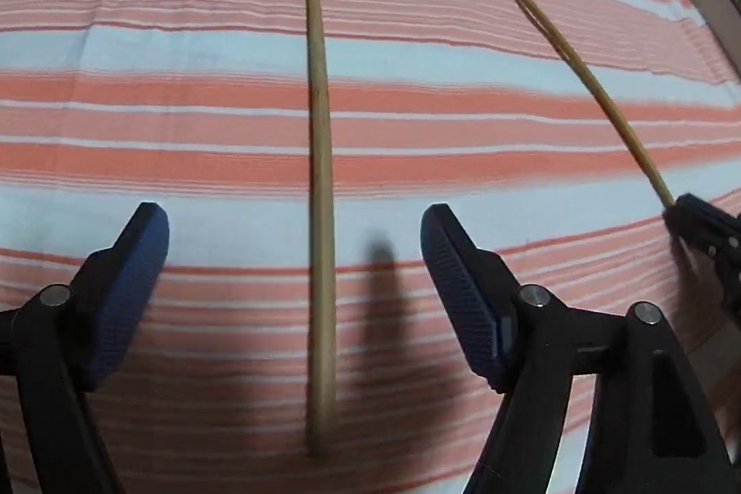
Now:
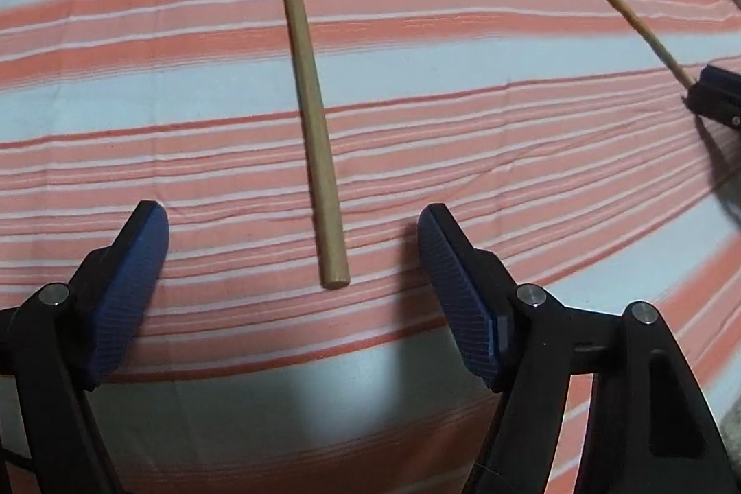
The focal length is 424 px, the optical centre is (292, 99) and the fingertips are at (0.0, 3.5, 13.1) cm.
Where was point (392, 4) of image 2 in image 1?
[425, 135]
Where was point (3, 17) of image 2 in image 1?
out of view
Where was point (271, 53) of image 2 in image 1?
[286, 191]
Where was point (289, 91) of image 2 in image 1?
[300, 242]
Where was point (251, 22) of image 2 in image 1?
[268, 147]
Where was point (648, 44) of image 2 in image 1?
[648, 179]
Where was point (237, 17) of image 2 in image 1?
[253, 138]
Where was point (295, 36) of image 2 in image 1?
[315, 171]
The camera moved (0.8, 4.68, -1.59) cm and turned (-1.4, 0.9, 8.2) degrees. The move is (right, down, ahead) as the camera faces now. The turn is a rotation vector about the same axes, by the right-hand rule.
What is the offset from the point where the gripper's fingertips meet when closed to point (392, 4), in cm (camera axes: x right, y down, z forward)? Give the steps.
In image 1: (425, 135)
Lens distortion: small
With the camera's turn undone = (425, 135) rotated by (1.4, -0.9, -8.2) degrees = (421, 106)
Disparity in y = 106 - 4 = 102 px
Pixels from centre = 106 - 99 = 7 px
Depth = (focal length · move down - pixels from centre · move ahead) / disparity = (424 · 4.68 - 7 · (-1.59)) / 102 = (1984.32 - (-11.13)) / 102 = 1995.45 / 102 = 19.6 cm
Right of the camera ≈ 4.8 cm
Down from the camera ≈ -4.5 cm
From the fingertips = (right, down, depth) - fingertips = (4.8, -4.5, 19.6) - (0.0, 3.5, 13.1) = (4.8, -8.0, 6.5) cm
Would the fingertips close on that exact spot? no
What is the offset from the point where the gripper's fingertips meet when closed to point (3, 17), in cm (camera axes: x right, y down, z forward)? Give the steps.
In image 1: out of view, so can't triangulate
Depth by eye ≈ 16.8 cm
Right of the camera ≈ -13.9 cm
Down from the camera ≈ -4.0 cm
From the fingertips = (right, down, depth) - fingertips = (-13.9, -4.0, 16.8) - (0.0, 3.5, 13.1) = (-13.9, -7.5, 3.7) cm
Would the fingertips close on that exact spot? no
